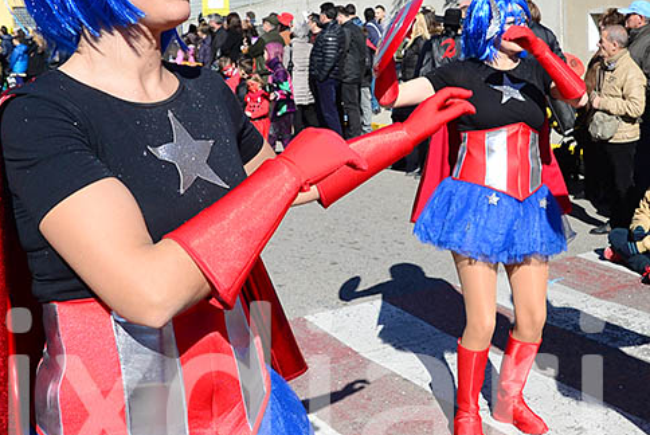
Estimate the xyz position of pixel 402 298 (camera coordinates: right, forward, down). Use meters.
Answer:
(0.54, 6.09, 0.56)

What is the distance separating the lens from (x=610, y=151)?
7.49 m

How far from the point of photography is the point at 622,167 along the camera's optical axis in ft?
24.4

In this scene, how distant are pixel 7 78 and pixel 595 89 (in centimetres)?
2216

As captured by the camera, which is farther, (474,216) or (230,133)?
(474,216)

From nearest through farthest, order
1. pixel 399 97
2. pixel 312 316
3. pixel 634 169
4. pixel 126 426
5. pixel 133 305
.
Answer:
1. pixel 133 305
2. pixel 126 426
3. pixel 399 97
4. pixel 312 316
5. pixel 634 169

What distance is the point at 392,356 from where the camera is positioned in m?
5.05

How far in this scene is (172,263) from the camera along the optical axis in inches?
55.3

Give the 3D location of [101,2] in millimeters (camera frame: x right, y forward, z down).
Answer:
(-414, 1648, -402)

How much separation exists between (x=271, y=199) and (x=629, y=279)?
539 cm

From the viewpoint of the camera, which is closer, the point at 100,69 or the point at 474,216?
the point at 100,69

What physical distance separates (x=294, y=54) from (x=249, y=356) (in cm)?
1102

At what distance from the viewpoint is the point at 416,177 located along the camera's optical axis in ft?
35.4

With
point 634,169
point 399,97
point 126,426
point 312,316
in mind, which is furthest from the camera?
point 634,169

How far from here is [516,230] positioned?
3.81 meters

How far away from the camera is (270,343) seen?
211 cm

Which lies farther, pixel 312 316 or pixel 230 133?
pixel 312 316

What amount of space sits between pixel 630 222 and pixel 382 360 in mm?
3475

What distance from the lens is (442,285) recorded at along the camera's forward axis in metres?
6.36

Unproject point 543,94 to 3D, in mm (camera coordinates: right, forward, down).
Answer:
(1036, 4041, -582)

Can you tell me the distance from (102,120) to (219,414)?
1.99 ft

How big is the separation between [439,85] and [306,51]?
29.0 ft

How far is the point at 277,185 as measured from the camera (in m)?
1.48
